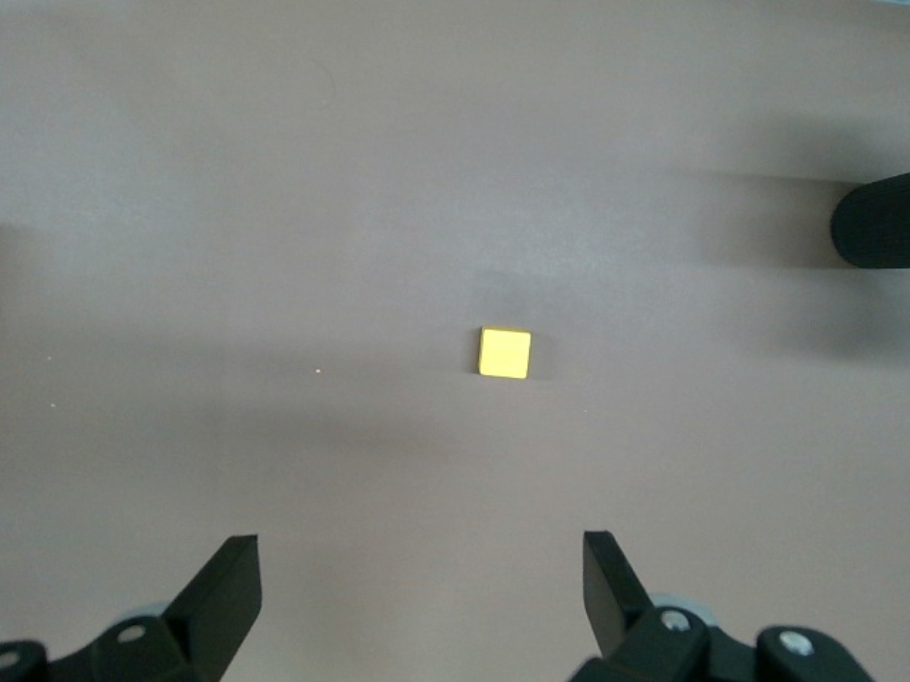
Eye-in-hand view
Q1. Compute the x-y correction (gripper frame, no approach) needed to point the gripper at the yellow block located at (504, 347).
A1. right: 6.3 cm / up: 0.6 cm

Q2. Camera-to-yellow block located at (504, 347) range?
A2. 58.5 cm

